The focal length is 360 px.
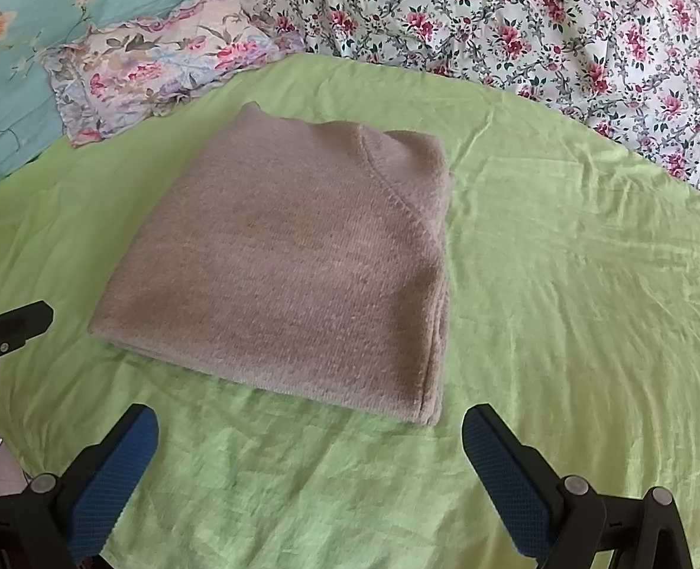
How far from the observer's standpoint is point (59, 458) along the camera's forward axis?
17.2cm

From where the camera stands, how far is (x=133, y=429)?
0.275 ft

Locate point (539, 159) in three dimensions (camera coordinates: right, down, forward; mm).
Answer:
(243, -158, 398)

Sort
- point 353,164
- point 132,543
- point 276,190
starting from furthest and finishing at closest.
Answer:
point 353,164, point 276,190, point 132,543

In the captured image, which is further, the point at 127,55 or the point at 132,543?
the point at 127,55

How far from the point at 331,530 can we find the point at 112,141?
2.012 feet

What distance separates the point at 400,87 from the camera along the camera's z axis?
0.495 m

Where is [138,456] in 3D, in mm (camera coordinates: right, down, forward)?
(-60, 49, 83)

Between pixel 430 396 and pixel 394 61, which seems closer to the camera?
pixel 430 396

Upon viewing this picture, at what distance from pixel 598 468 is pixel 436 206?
0.216 metres

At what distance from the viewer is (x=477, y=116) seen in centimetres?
44.5

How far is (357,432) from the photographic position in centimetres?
20.2

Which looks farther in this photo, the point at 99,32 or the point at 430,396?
the point at 99,32

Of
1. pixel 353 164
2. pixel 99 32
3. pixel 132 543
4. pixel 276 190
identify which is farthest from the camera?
pixel 99 32

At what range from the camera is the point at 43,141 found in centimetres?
42.0

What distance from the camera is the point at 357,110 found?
462 mm

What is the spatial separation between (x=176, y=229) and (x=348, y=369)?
0.496 ft

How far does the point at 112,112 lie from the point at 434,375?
630 mm

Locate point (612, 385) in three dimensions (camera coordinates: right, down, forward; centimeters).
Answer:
(19.9, 7.0, 21.3)

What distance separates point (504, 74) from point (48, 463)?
73.5cm

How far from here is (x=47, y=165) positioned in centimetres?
40.5

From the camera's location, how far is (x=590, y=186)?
37.6cm

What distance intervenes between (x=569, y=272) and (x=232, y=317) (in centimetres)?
29.2
